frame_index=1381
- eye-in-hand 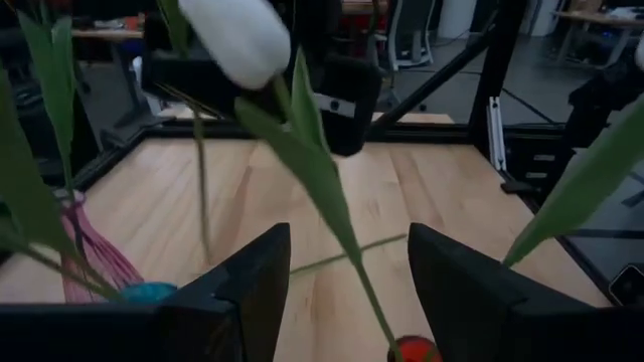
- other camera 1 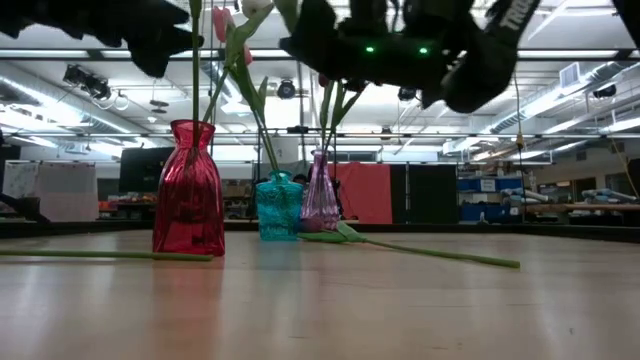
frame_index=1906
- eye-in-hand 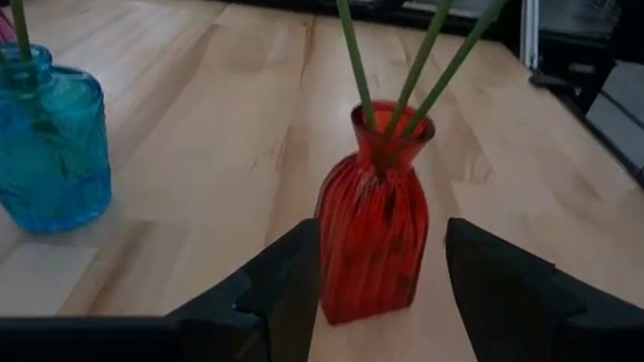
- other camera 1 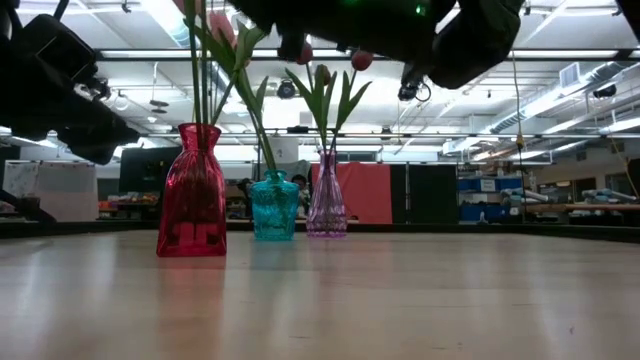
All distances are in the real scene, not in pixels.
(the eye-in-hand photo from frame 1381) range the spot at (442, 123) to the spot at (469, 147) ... 94 mm
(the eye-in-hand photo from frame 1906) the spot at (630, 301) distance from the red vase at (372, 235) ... 190 mm
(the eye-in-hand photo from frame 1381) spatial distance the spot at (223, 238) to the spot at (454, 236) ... 316 mm
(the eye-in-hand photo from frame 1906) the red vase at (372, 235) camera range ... 176 mm
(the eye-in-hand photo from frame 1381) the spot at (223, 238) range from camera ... 442 mm
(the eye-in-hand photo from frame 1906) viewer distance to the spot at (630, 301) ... 236 mm
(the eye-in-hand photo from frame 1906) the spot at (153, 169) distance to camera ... 297 mm
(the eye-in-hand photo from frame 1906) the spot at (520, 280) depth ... 68 mm
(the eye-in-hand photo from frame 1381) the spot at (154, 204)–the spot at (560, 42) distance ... 5295 mm
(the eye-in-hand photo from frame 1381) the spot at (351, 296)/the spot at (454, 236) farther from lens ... the spot at (454, 236)
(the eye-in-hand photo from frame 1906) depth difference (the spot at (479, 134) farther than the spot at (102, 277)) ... 165 mm
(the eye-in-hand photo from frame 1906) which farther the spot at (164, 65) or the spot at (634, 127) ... the spot at (634, 127)
